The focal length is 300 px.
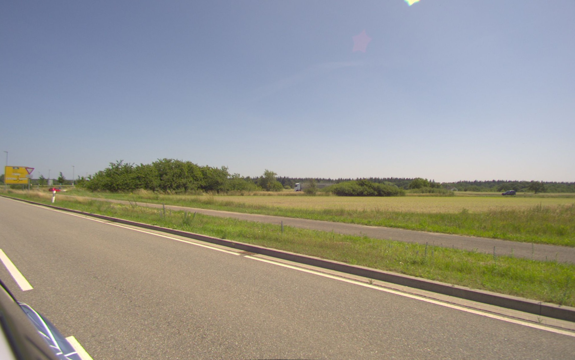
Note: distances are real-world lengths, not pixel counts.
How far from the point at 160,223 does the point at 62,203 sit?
17.1m

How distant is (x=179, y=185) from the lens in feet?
224

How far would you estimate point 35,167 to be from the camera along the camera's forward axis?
3333cm

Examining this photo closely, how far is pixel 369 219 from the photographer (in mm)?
13270

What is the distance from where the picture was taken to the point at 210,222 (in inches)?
468

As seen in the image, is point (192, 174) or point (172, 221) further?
point (192, 174)

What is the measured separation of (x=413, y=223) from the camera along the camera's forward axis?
1144 centimetres

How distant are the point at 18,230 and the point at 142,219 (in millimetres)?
4141

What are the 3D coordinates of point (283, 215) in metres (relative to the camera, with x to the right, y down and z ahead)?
(0.01, 1.84, 15.44)

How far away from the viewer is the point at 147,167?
69.3 m

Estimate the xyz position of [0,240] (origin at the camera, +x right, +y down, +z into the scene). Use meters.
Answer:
(-7.30, 1.55, 7.72)

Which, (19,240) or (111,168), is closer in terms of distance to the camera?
(19,240)

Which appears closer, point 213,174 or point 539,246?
point 539,246

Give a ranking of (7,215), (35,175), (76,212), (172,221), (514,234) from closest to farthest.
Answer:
(514,234) < (172,221) < (7,215) < (76,212) < (35,175)

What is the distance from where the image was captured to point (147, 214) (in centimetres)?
1429

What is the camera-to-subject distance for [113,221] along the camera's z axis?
13.1m

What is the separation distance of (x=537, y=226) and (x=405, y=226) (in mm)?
4250

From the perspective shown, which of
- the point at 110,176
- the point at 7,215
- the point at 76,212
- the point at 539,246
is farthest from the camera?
the point at 110,176

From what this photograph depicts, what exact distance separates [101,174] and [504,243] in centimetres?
7220

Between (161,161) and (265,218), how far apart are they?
6683 cm

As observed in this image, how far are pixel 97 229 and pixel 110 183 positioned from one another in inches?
2379

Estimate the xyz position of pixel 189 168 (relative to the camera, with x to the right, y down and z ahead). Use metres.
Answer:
(-22.89, -2.51, 73.36)

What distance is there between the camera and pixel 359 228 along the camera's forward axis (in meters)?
11.0
